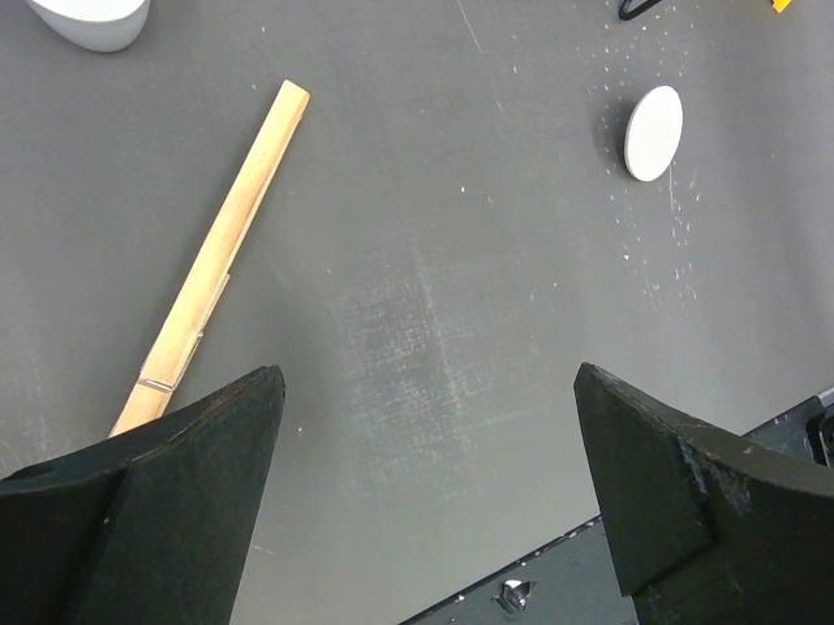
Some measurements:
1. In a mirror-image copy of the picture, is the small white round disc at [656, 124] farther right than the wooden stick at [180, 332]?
no
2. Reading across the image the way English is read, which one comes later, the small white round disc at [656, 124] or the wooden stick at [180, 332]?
the small white round disc
